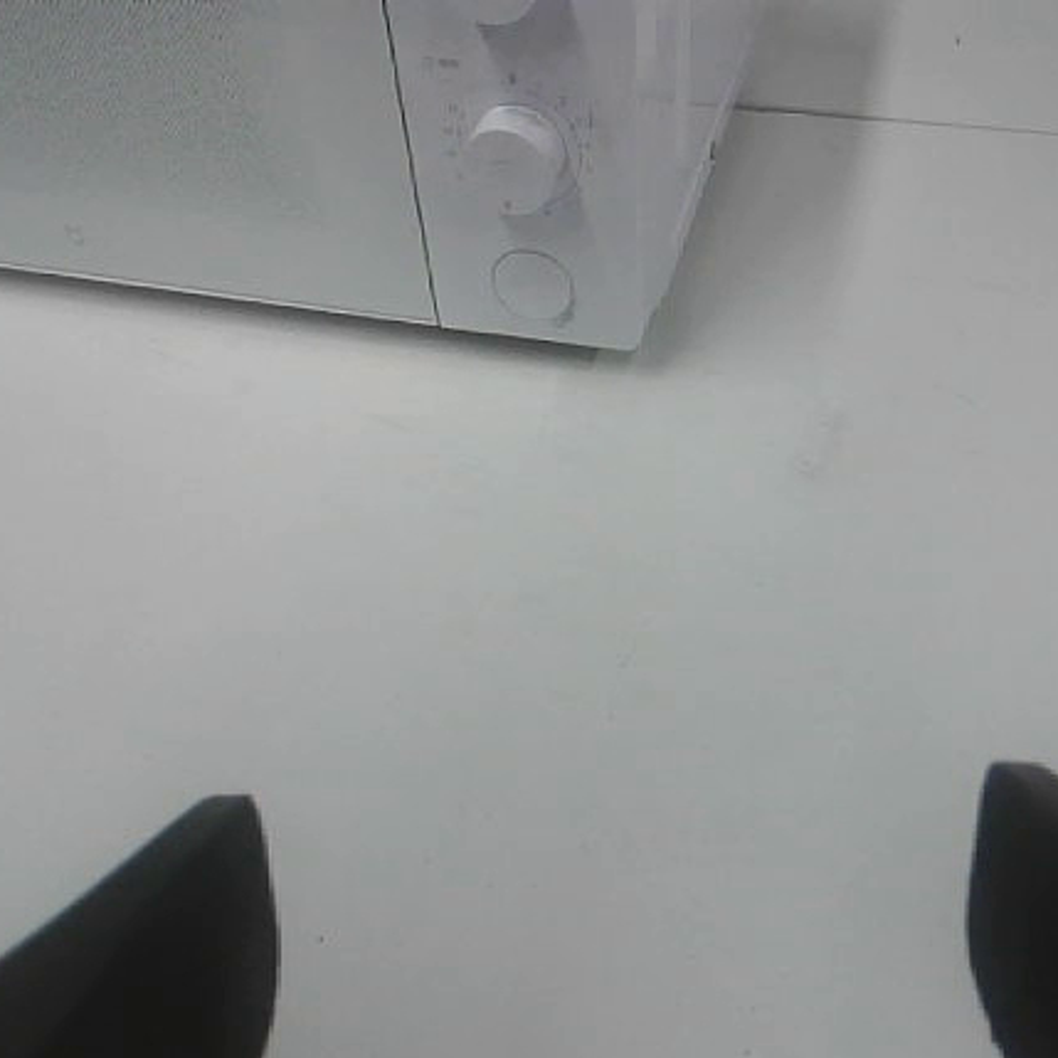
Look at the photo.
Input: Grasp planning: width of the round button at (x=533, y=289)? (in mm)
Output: About 34 mm
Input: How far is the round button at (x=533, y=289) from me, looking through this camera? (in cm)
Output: About 52.0 cm
